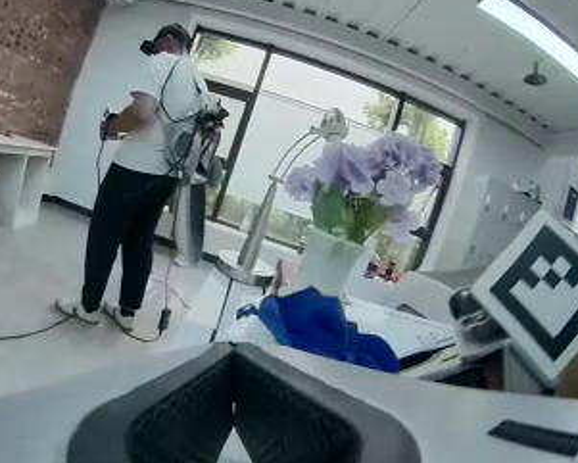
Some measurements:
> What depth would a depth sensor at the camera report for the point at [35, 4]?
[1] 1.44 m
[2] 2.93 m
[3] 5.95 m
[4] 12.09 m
[1]
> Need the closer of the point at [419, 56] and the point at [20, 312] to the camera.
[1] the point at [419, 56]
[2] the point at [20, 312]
[2]
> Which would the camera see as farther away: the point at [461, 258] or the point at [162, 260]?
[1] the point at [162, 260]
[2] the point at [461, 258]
[2]
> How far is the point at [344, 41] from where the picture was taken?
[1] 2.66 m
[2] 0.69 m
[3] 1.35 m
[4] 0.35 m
[1]
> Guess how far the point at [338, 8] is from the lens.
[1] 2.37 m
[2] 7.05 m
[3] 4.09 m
[1]
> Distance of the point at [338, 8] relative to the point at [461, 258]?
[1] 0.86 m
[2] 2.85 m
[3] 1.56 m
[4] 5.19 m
[2]
